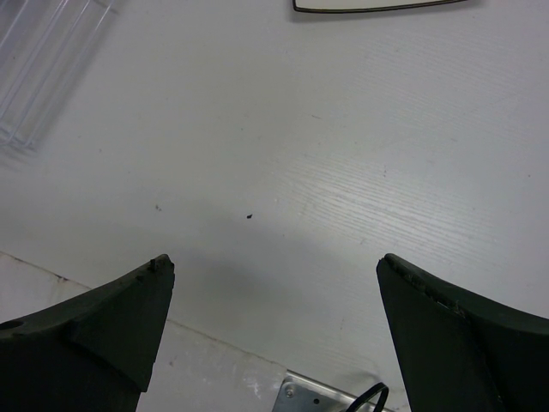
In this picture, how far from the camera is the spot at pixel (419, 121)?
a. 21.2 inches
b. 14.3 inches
b

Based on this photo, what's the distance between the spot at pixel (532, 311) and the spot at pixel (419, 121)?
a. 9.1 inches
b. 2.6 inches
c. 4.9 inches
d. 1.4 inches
a

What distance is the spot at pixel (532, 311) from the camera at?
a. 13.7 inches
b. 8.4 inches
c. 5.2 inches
a

